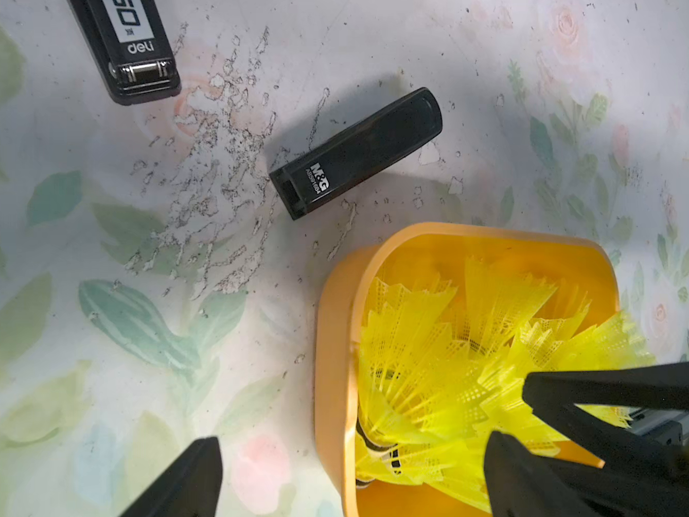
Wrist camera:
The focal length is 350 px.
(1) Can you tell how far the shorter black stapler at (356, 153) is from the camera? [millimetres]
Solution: 187 millimetres
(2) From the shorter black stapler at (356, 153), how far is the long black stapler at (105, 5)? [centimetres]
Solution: 11.9 centimetres
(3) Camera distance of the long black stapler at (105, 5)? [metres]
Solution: 0.135 metres
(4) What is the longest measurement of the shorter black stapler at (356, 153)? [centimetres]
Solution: 10.7 centimetres
